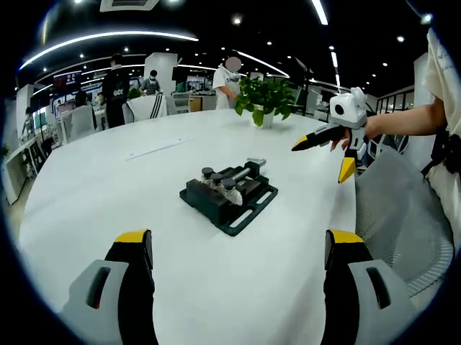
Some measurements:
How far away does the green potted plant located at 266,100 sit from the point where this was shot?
~73.4cm.

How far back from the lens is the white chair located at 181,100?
~298.2cm.

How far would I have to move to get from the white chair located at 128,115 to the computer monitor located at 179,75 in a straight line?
~334.5cm.

